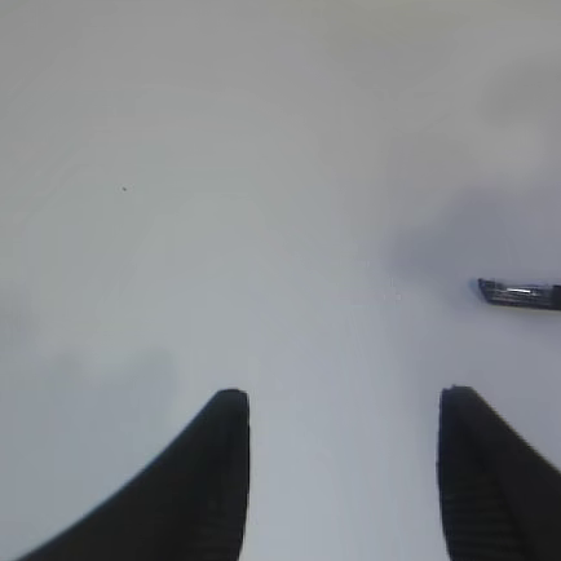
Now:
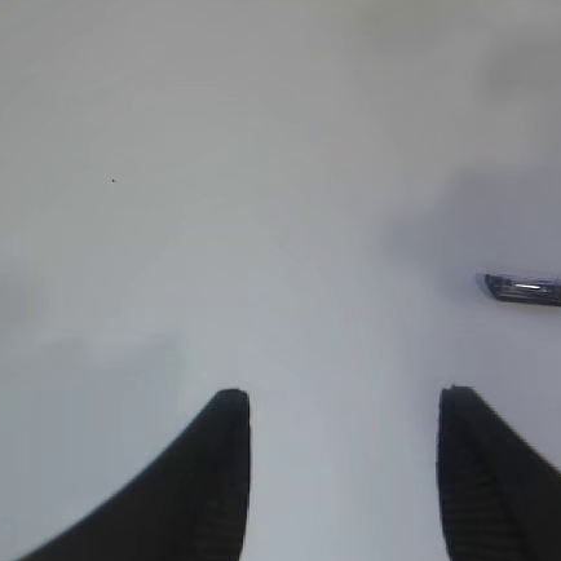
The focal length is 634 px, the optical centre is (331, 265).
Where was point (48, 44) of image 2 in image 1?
[62, 64]
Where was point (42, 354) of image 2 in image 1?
[53, 358]
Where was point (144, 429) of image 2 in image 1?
[151, 429]
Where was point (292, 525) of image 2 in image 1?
[294, 521]
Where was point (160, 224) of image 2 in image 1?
[168, 233]
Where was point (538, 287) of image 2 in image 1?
[528, 291]
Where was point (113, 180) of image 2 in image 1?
[123, 191]
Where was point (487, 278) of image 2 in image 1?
[480, 282]
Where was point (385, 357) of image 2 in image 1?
[384, 359]
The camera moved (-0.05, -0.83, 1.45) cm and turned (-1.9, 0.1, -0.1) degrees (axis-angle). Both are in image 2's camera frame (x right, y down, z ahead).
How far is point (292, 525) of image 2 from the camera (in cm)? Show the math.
In image 1: (294, 521)
Lens distortion: small
Corrected for the turn = (294, 521) rotated by (1.9, -0.1, 0.1) degrees = (293, 497)
Shift in y = 497 - 525 = -28 px
Pixels from centre = 497 - 265 = 232 px
Depth = (focal length · move down - pixels from centre · move ahead) / shift = (634 · (-0.83) - 232 · 1.45) / (-28) = (-526.22 - 336.4) / (-28) = -862.62 / (-28) = 30.8 cm
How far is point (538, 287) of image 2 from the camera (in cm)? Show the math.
In image 1: (528, 291)
Lens distortion: small
Corrected for the turn = (528, 291) rotated by (1.9, -0.1, 0.1) degrees = (527, 270)
Shift in y = 270 - 287 = -17 px
Pixels from centre = 270 - 265 = 5 px
Depth = (focal length · move down - pixels from centre · move ahead) / shift = (634 · (-0.83) - 5 · 1.45) / (-17) = (-526.22 - 7.25) / (-17) = -533.47 / (-17) = 31.4 cm
